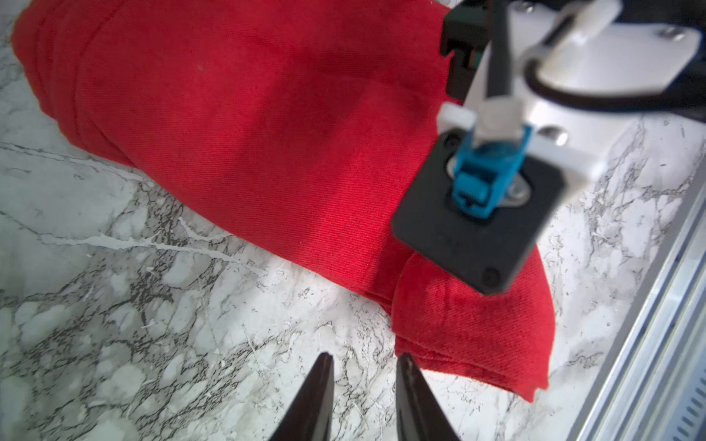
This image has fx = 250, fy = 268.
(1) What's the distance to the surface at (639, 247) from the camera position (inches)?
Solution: ~9.8 in
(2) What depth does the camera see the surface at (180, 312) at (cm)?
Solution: ~18.7 cm
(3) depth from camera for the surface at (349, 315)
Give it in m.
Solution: ~0.205 m
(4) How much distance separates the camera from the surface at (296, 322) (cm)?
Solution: ~19.9 cm
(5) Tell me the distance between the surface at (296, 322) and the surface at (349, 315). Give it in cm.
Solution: ~4.4 cm
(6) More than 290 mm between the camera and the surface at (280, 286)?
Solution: No
